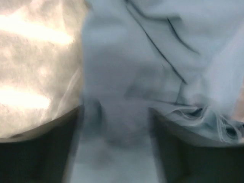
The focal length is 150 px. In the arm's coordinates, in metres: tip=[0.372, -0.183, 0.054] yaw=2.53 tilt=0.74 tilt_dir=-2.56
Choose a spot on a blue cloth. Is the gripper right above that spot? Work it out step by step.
Blue cloth: pixel (126, 68)
Going straight down, the gripper lands at: (110, 104)
Error right in the picture ≈ 0.018 m
Error up in the picture ≈ 0.040 m
Picture right, in the arm's axes = (cos(yaw), sin(yaw)) = (cos(2.53), sin(2.53)) = (-0.819, 0.574)
Picture up, in the arm's axes = (-sin(yaw), cos(yaw)) = (-0.574, -0.819)
Move = error right × picture right + error up × picture up = 0.018 × (-0.819, 0.574) + 0.040 × (-0.574, -0.819) = (-0.038, -0.022) m
Goal = tip + move = (0.372, -0.183) + (-0.038, -0.022) = (0.334, -0.205) m
Distance to move = √((-0.038)² + (-0.022)²) = 0.044 m
Lined up (within 0.02 m)? 0.044 ≥ 0.02, so no
